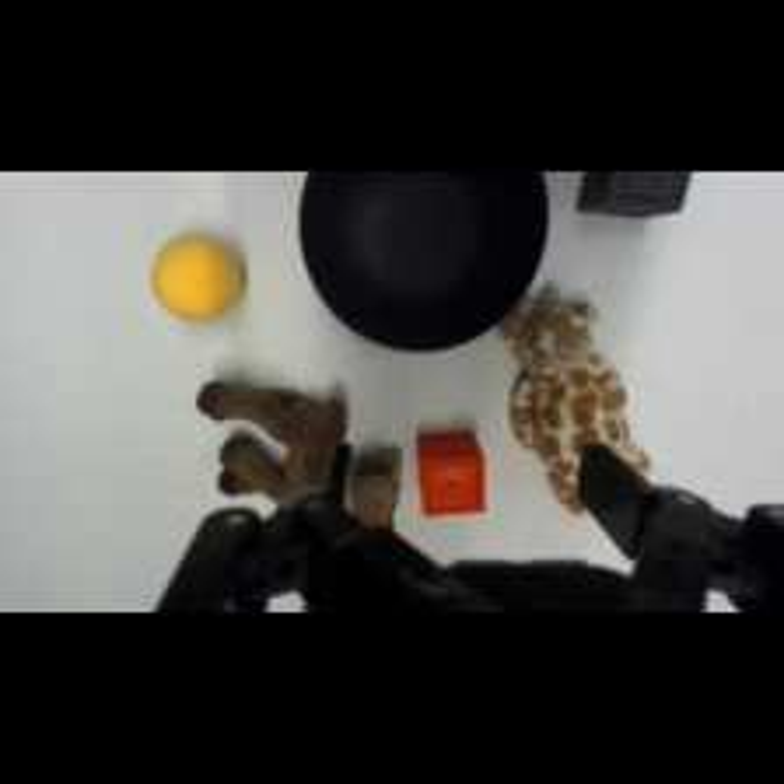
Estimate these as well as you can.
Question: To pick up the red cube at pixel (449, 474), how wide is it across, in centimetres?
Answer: ~5.5 cm.

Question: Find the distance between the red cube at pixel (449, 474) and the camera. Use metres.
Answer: ~0.375 m.

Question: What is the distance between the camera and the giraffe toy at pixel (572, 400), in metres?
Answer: ~0.352 m.

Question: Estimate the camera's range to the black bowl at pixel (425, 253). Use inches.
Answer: ~14.3 in.

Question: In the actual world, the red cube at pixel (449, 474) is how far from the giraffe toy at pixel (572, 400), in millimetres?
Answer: ~121 mm.

